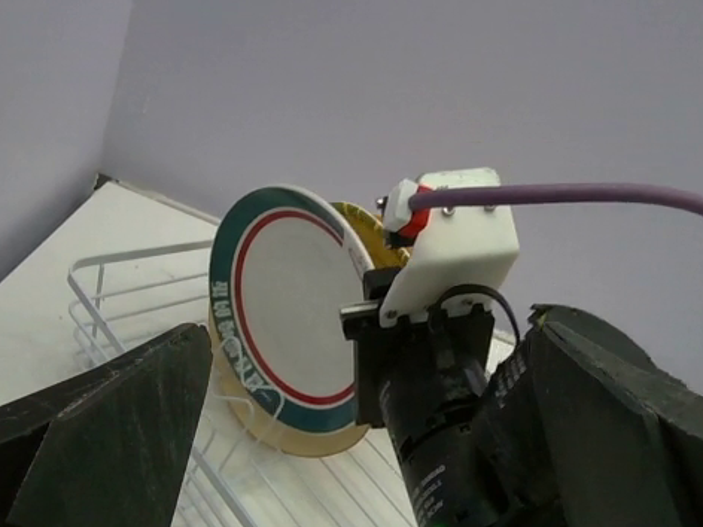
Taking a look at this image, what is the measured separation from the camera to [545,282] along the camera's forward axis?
0.828 m

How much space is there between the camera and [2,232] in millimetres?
592

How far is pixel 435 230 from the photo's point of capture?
9.69 inches

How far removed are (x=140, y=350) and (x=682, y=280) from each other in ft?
2.813

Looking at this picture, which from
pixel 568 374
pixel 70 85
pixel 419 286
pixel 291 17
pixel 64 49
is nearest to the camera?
pixel 568 374

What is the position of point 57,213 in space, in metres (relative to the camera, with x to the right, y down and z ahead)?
(-0.346, -0.059, 0.710)

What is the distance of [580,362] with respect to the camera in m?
0.110

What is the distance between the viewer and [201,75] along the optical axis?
2.326 feet

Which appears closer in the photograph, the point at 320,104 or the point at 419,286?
the point at 419,286

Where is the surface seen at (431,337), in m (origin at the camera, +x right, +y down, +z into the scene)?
(0.039, 0.036, 0.281)

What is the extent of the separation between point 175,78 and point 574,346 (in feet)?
2.268

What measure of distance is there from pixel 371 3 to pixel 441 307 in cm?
47.9

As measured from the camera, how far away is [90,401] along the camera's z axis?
0.097m

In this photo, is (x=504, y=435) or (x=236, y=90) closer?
(x=504, y=435)

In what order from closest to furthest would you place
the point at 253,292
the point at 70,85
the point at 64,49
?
the point at 253,292 < the point at 64,49 < the point at 70,85

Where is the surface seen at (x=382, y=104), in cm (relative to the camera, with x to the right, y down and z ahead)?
(3.8, -19.2, 70.8)

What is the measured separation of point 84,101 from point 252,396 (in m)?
0.387

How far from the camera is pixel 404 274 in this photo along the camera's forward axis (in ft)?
0.836

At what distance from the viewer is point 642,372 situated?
0.101m

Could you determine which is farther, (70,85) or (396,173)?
(396,173)

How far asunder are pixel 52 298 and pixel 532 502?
0.509 meters

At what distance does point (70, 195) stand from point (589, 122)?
638mm

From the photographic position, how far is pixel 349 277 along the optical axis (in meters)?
0.422
